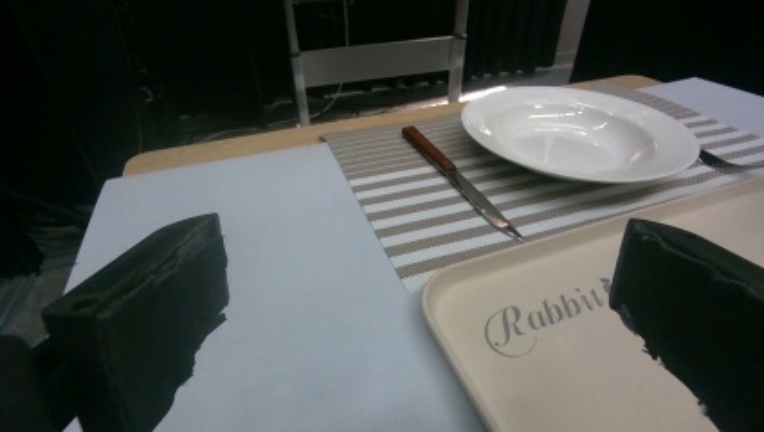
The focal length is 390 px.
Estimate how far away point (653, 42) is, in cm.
122.6
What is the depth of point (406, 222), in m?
0.317
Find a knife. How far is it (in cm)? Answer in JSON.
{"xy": [417, 139], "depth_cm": 41.6}
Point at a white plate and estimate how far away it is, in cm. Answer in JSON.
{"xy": [577, 134], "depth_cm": 42.4}
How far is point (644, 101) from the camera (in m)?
0.519
